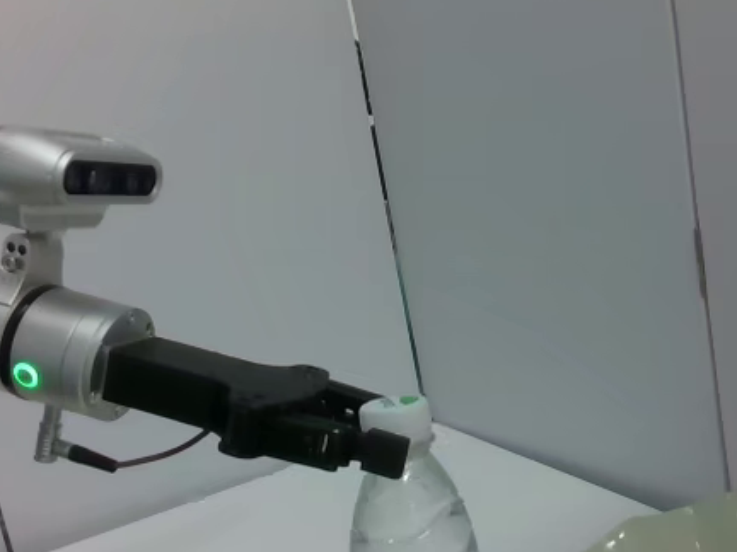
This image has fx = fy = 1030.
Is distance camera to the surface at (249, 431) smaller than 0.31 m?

no

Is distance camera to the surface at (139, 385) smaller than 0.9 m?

yes

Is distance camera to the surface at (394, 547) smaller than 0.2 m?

no

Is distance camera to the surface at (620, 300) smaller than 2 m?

yes

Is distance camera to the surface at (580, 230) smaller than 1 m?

yes

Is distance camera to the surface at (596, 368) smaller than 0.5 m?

no

